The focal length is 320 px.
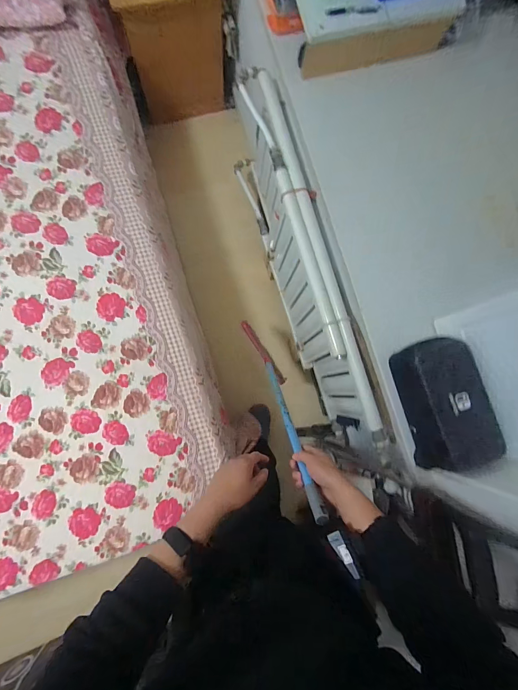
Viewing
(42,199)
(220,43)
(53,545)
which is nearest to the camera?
(53,545)

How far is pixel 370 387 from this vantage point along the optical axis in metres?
0.951

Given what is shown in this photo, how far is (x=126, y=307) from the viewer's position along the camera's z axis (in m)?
0.939

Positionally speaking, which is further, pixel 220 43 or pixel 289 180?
pixel 220 43

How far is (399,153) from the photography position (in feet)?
3.192

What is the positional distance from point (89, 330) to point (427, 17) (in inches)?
45.76

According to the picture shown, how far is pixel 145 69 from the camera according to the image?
1334 millimetres

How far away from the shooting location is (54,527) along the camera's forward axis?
800 mm

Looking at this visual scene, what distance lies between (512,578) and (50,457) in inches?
44.79

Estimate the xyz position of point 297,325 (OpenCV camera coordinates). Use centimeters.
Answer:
(15.3, -7.1, 131.3)

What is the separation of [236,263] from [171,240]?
1.287 ft

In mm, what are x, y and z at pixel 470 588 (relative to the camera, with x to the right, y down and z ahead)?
(404, 471, 597)

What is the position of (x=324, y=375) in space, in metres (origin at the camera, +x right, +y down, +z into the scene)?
(0.261, 0.131, 1.296)

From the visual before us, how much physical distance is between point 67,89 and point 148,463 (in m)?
1.157

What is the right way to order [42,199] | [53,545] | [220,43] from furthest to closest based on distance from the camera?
1. [220,43]
2. [42,199]
3. [53,545]

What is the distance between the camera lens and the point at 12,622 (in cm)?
137.3

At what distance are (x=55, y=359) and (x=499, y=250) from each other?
1.302 meters

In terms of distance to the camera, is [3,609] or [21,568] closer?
[21,568]

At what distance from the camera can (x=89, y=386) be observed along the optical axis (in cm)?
88.8

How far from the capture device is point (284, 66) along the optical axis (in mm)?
922

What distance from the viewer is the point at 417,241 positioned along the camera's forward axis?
1009mm

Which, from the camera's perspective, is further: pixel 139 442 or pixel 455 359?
pixel 139 442

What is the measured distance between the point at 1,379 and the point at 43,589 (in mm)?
1327
